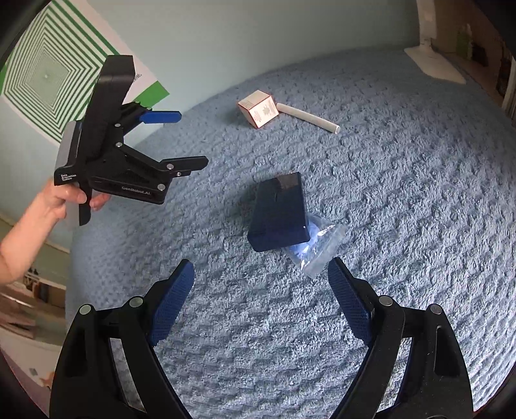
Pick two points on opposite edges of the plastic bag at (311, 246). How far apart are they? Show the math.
True size ≈ 5.8 cm
Edges: (297, 266), (331, 222)
Size in the image = √((331 - 297)² + (266 - 222)²) = 56 px
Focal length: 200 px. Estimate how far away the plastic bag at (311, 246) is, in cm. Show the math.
Distance = focal length · true size / size in the image = 200 · 5.8 / 56 = 20.7 cm
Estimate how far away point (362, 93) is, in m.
0.260
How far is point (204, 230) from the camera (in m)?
0.272
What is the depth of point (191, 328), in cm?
21.9
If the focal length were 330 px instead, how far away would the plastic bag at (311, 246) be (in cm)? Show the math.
Distance = focal length · true size / size in the image = 330 · 5.8 / 56 = 34.2 cm
